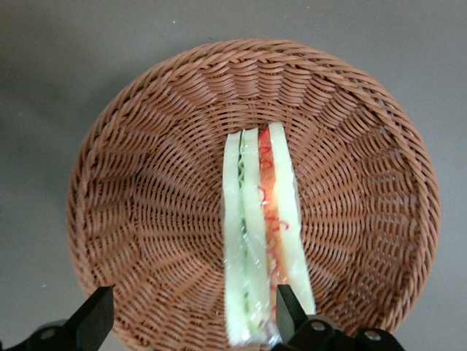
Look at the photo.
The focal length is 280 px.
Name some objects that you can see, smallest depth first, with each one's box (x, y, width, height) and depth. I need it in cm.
wrapped sandwich: [223, 123, 92, 223], 18.3 cm
brown wicker basket: [67, 39, 373, 311], 26.3 cm

